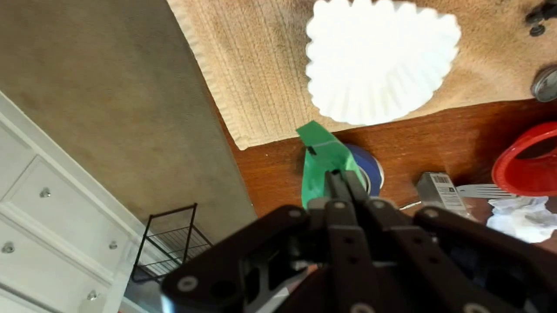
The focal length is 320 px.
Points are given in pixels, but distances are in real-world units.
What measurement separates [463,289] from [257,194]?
471 millimetres

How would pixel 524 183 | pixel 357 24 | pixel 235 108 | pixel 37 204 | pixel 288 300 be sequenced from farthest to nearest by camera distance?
pixel 37 204
pixel 524 183
pixel 235 108
pixel 357 24
pixel 288 300

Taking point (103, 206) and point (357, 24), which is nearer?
point (357, 24)

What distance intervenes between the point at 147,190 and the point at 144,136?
372 mm

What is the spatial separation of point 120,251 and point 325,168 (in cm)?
176.3

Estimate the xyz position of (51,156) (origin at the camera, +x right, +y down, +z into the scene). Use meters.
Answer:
(-1.026, -0.006, 1.428)

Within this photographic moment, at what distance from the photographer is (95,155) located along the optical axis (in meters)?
1.525

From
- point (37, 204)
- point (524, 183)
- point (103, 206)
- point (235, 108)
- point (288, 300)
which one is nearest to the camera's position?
point (288, 300)

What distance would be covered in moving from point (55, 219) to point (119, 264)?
1.328 feet

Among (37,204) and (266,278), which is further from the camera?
(37,204)

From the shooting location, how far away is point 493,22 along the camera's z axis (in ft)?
1.107

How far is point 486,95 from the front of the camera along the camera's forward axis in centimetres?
40.7

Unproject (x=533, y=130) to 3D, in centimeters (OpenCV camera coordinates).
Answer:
(33.7, -3.7, 42.7)

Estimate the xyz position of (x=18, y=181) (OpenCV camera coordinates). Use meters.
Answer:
(-1.033, 0.094, 1.257)

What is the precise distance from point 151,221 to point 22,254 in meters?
0.699

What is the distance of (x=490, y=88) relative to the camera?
39.6 centimetres

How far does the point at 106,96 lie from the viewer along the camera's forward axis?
51.45 inches

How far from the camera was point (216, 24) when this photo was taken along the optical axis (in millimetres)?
342

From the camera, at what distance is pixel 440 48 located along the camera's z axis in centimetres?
29.1

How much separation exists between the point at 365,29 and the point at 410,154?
25.2 cm

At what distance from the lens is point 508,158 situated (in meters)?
0.428

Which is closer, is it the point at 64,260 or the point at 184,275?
the point at 184,275

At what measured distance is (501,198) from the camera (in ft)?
1.712
